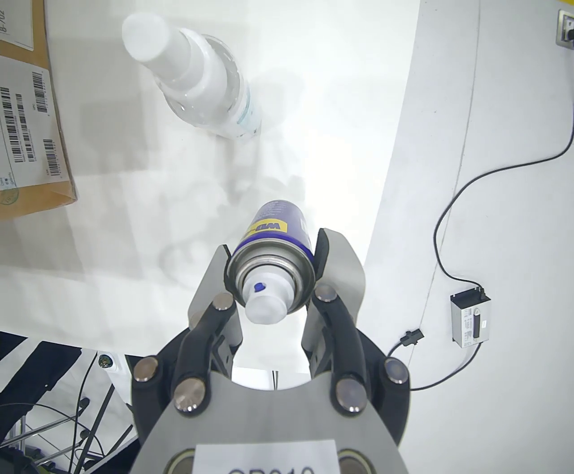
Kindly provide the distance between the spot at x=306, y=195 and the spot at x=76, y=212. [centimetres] 24.4 centimetres.
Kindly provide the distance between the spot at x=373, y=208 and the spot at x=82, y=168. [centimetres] 29.1 centimetres.
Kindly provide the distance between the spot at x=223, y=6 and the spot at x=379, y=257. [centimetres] 81.4 centimetres.
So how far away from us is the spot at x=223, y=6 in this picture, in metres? 0.156 metres.
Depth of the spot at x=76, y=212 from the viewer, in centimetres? 22.4 centimetres.
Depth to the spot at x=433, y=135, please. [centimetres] 66.9 centimetres.
